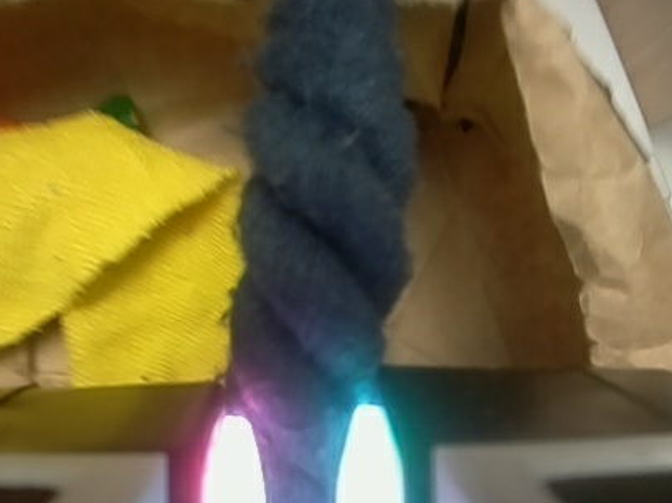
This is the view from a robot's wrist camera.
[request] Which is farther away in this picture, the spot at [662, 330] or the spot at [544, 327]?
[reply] The more distant is the spot at [544, 327].
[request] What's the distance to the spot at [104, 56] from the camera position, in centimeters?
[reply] I'd estimate 16.0 centimeters.
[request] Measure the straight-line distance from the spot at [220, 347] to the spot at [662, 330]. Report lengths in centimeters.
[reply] About 12.9 centimeters apart.
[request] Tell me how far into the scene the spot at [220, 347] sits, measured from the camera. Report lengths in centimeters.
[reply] Close to 18.3 centimeters.
